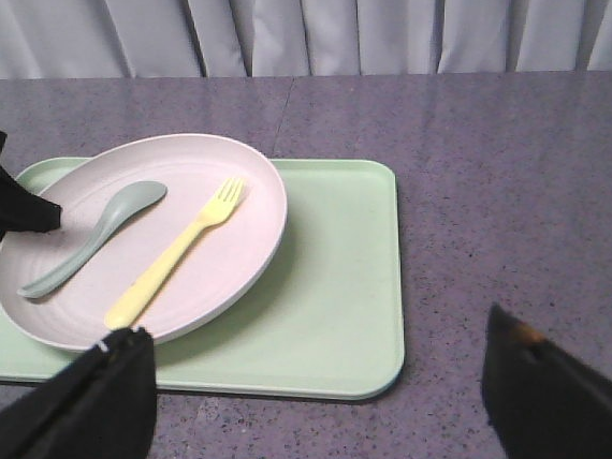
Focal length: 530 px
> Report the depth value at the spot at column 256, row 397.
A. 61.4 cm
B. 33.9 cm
B
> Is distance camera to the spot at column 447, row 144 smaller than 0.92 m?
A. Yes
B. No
A
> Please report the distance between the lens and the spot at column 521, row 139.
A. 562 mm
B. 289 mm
A
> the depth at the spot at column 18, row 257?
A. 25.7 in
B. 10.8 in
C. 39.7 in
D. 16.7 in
D
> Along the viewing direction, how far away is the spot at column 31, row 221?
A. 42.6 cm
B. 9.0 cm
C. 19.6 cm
A
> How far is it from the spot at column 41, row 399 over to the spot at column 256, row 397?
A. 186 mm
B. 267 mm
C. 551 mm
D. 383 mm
B
